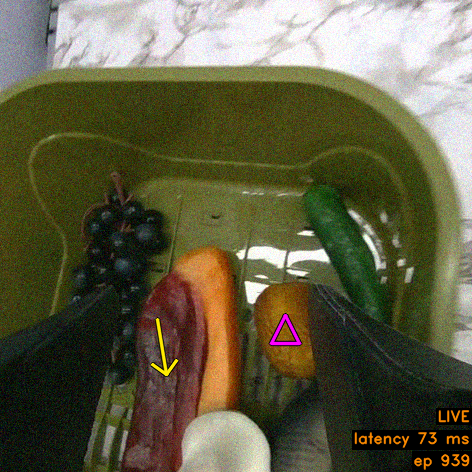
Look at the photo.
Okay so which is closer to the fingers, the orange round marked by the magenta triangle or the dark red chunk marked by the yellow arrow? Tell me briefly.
Pretty sure it's the orange round.
